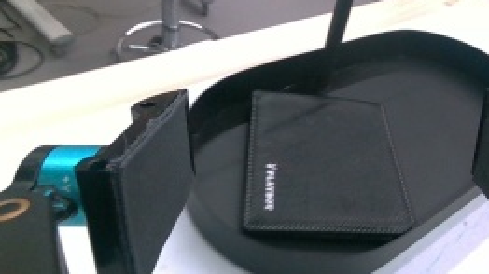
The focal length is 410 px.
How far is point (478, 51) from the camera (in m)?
0.371
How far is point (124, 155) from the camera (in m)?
0.071
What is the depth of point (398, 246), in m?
0.214
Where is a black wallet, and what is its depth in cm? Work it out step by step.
Location: (323, 179)
Edge pixels: (249, 162), (400, 173)
Span in the image = √((400 − 249)² + (173 − 162)²) = 151 px
Real span ≈ 9.5 cm
Depth = focal length × real span ÷ span in the image = 410 × 9.5 ÷ 151 = 25.8 cm
